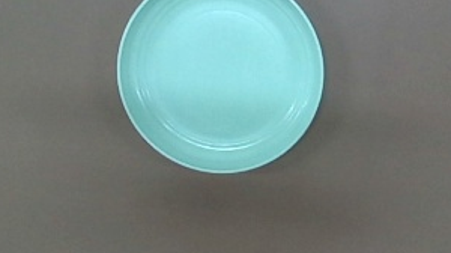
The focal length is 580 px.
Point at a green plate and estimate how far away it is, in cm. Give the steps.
Location: (221, 60)
Edges: (118, 71), (322, 71)
Size in pixels = 322 - 118 = 204 px
True size: about 19.7 cm
Depth = focal length * true size / size in pixels = 580 * 19.7 / 204 = 56.0 cm
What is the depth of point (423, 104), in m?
0.592
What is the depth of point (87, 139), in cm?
60.0
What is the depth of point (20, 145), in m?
0.601
